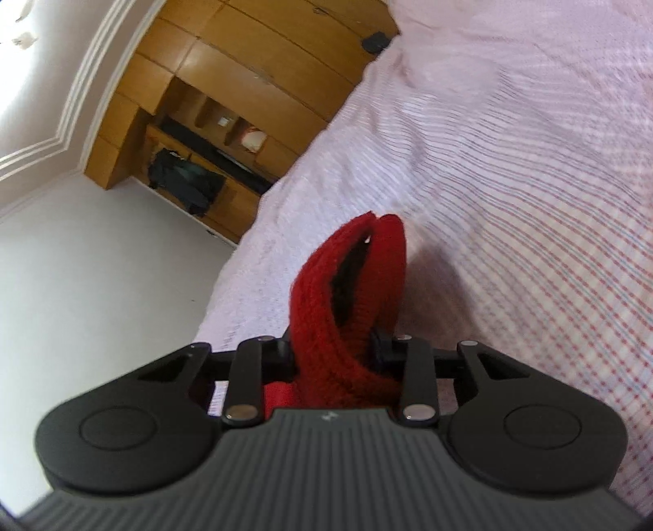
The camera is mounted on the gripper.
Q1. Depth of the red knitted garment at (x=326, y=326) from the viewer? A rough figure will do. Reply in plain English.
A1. The camera is separated from the red knitted garment at (x=326, y=326) by 11cm.

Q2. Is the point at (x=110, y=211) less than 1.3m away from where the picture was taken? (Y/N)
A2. N

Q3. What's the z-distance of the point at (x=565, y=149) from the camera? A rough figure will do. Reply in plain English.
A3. From where the picture was taken, the point at (x=565, y=149) is about 14cm away.

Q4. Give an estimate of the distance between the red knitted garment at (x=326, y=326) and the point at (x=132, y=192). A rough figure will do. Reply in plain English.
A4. From the red knitted garment at (x=326, y=326) to the point at (x=132, y=192) it is 372cm.

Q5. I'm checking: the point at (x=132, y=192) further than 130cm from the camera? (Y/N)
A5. Y

